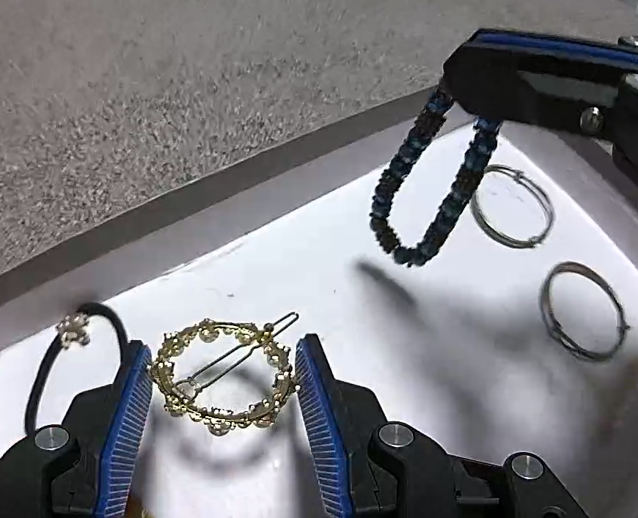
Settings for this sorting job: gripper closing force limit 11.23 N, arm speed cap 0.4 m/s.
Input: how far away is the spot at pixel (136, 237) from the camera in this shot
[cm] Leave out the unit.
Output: 14.8
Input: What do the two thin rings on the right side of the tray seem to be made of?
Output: They seem to be made of metal.
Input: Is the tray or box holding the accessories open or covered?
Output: It is open at the top.
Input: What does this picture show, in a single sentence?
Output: Black and blue robot grippers are working over a shallow, white-bottomed tray of hair accessories and ring-shaped bands or bracelets, with a speckled grey surface beyond it.
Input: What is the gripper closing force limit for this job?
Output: The gripper closing force limit is 11.23 N.
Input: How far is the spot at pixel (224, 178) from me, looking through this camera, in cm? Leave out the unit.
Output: 15.7
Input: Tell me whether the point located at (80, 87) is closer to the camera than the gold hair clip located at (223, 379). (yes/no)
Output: no
